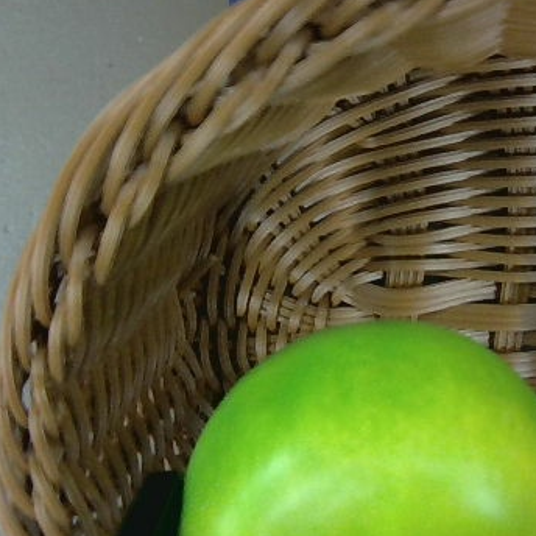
In this image, is the bright lime-green apple at [380, 465] less than 4.1 in from the tips of the fingers?
(A) Yes
(B) No
(A)

